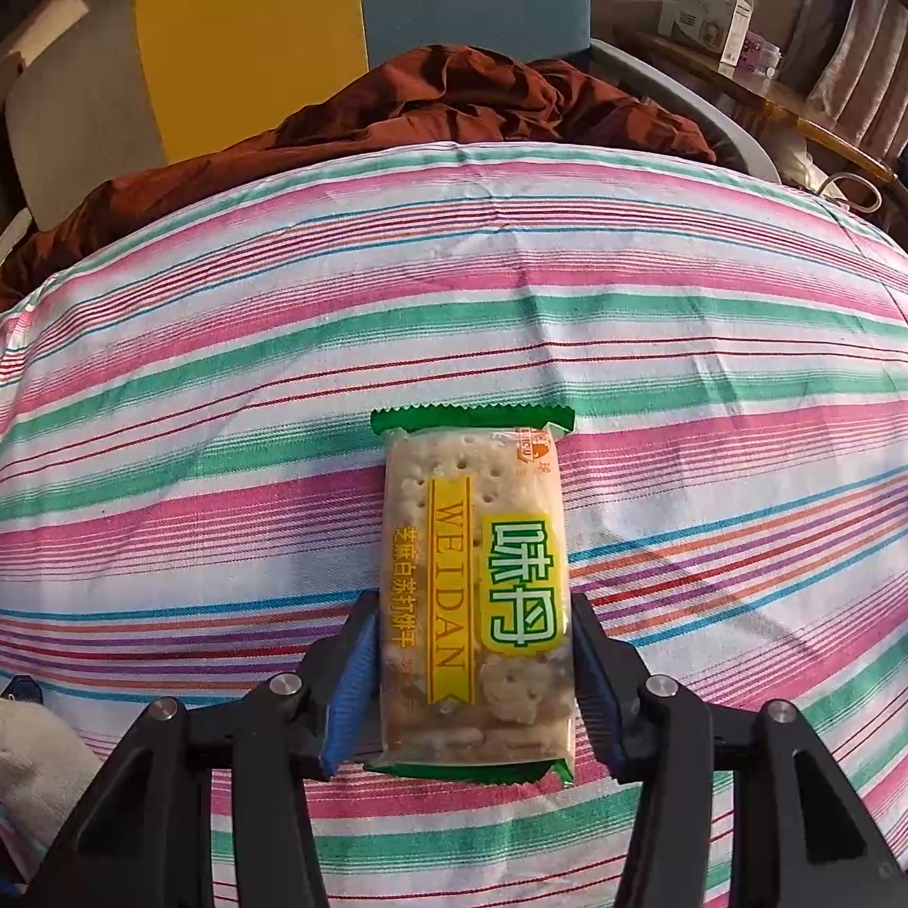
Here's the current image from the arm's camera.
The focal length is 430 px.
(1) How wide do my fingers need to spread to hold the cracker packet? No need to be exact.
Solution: approx. 2 inches
